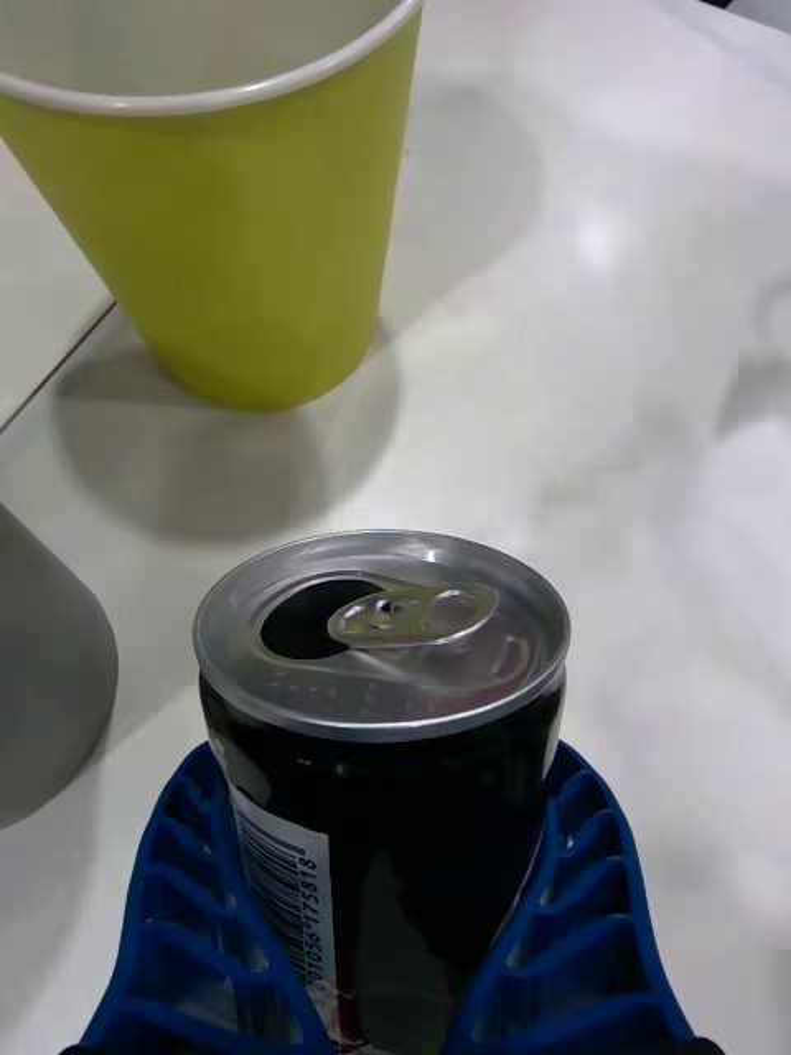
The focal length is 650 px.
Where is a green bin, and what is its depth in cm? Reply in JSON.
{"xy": [224, 190], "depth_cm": 24.5}
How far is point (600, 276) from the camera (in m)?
0.473
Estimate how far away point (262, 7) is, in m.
0.342
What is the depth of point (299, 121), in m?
0.226
